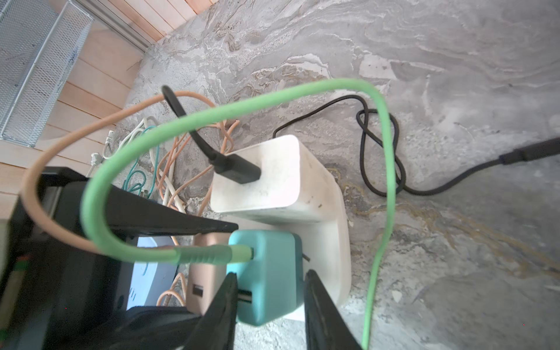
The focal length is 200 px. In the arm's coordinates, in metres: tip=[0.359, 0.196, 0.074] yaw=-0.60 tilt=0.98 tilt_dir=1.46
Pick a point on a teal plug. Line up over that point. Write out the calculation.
Teal plug: at (271, 276)
Spot straight below the gripper: (264, 283)
Gap right in the picture ≈ 0.003 m
Gap up in the picture ≈ 0.002 m
Picture right, in the arm's axes = (cos(yaw), sin(yaw)) = (cos(-0.60), sin(-0.60)) = (0.825, -0.565)
Picture up, in the arm's axes = (-sin(yaw), cos(yaw)) = (0.565, 0.825)
Move = gap right × picture right + gap up × picture up = 0.003 × (0.825, -0.565) + 0.002 × (0.565, 0.825) = (0.004, 0.000) m
New position = tip + move = (0.359, 0.196) + (0.004, 0.000) = (0.363, 0.196) m
Length of the move = √(0.004² + 0.000²) = 0.004 m
Lined up before moving (within 0.02 m)? 0.004 < 0.02, so yes
